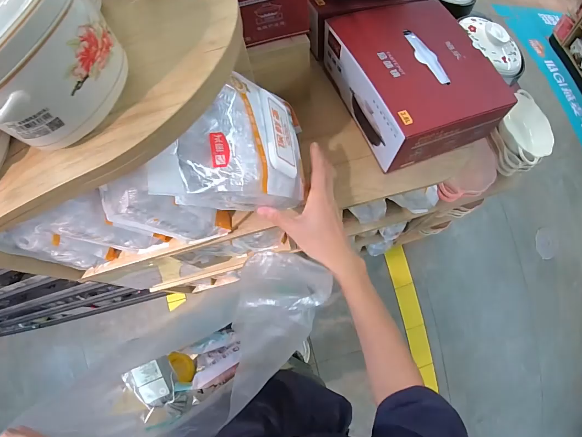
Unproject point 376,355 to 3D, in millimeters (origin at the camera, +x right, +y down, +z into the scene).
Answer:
(117, 176, 411)

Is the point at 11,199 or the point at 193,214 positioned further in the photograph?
the point at 193,214

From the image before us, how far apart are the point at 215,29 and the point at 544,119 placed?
3.067 feet

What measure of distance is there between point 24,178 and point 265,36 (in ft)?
1.149

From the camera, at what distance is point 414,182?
1.776ft

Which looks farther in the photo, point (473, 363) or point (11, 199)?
point (473, 363)

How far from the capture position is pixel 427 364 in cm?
148.7

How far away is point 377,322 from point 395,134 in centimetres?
24.8

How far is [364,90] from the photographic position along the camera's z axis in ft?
1.530

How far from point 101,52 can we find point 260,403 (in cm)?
53.1

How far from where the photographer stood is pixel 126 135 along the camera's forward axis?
224mm

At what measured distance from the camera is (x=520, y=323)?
153.9 centimetres

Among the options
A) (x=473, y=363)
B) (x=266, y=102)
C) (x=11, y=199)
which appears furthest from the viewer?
(x=473, y=363)

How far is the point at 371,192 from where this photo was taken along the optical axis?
536 millimetres

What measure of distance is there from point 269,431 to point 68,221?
409 mm

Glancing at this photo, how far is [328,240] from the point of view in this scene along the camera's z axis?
42.6 cm

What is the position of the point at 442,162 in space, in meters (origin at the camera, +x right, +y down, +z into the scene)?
(0.262, -0.100, 0.535)

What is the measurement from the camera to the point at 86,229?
349 millimetres

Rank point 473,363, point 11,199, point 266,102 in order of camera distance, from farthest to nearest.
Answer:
point 473,363
point 266,102
point 11,199

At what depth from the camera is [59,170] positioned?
0.720 feet

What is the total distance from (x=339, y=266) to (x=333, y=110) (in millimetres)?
301

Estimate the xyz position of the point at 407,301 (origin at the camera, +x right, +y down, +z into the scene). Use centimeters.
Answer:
(57.9, 39.1, 155.4)
